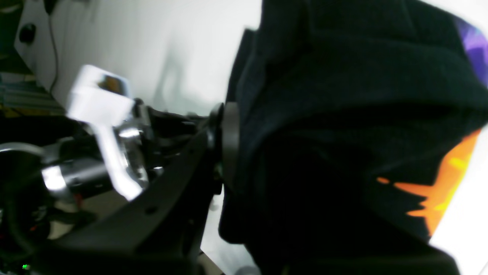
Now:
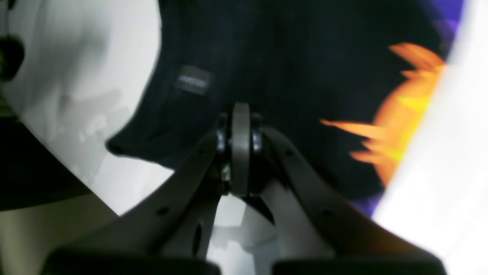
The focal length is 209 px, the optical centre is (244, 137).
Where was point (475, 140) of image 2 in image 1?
out of view
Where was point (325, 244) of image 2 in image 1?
on the gripper
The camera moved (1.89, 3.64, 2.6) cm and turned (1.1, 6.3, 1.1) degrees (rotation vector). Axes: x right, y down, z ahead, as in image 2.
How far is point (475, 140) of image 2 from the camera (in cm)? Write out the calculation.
Match in image 1: out of view, so can't triangulate
Depth by eye ≈ 13.7 cm
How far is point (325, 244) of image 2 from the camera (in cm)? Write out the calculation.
Match in image 1: it moves with the camera, so can't triangulate
Depth by eye ≈ 4.9 cm
